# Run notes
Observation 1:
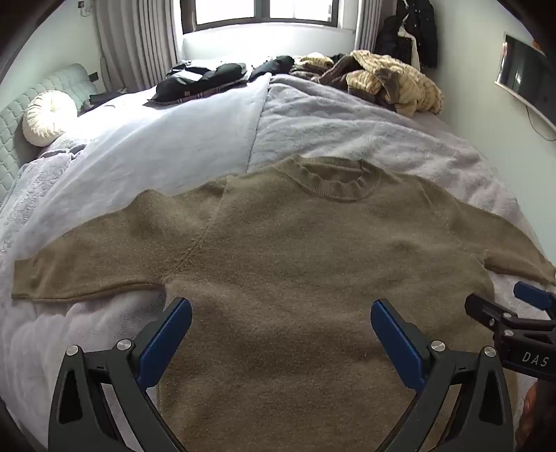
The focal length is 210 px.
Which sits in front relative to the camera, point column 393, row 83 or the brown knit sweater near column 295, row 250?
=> the brown knit sweater near column 295, row 250
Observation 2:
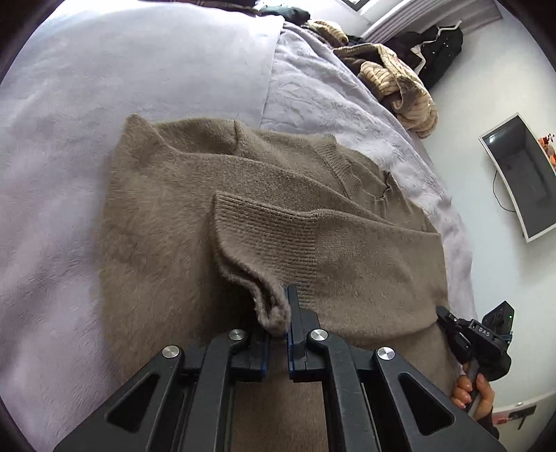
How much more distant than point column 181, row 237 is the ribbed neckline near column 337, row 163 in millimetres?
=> 102 mm
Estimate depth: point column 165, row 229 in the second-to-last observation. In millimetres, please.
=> 250 mm
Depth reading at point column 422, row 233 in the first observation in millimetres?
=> 233 mm
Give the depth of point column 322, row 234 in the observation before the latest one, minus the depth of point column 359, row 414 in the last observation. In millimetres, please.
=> 207 mm
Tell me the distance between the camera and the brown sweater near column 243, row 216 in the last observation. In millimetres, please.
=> 118 mm
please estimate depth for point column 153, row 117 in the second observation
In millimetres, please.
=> 124 mm
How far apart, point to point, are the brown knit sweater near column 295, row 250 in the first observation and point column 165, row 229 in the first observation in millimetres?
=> 168 mm
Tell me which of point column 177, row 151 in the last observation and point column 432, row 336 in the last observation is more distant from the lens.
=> point column 432, row 336 in the last observation
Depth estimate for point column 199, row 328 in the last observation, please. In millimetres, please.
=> 87 mm
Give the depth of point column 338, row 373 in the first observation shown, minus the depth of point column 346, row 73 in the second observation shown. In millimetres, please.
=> -282 mm
